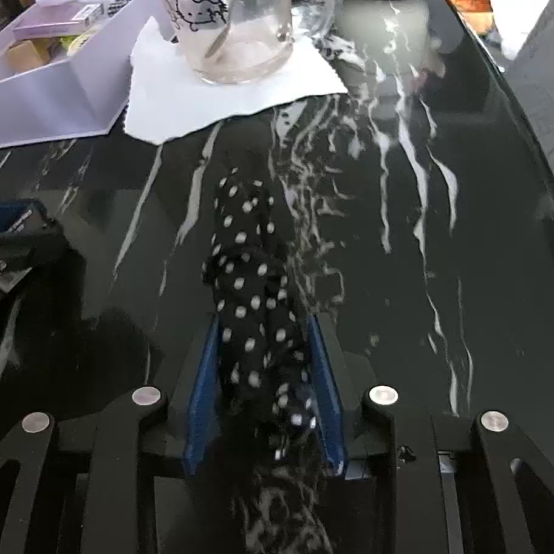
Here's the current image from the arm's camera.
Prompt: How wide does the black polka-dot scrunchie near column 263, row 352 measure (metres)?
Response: 0.025 metres.

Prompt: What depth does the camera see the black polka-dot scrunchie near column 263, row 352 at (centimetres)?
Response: 10.4 centimetres.

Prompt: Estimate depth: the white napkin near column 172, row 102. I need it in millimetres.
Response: 223 millimetres.

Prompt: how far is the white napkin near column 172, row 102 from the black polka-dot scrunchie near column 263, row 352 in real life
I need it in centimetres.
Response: 17.4 centimetres.

